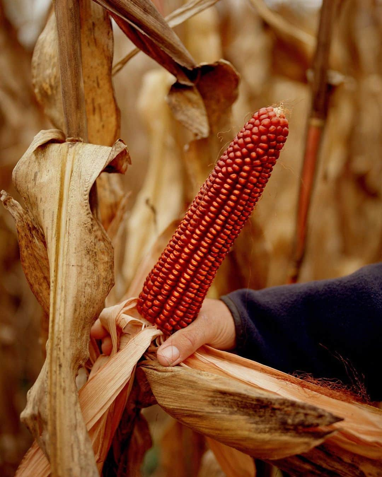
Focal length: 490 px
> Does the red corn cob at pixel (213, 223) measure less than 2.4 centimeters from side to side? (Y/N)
N.
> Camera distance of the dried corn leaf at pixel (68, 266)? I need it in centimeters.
35.8 centimeters.
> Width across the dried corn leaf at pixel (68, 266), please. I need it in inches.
2.6 inches.
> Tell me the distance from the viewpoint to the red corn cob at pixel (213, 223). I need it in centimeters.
38.8 centimeters.
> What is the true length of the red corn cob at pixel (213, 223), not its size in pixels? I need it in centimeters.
19.7 centimeters.
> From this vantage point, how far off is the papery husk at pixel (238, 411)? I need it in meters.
0.347 meters.
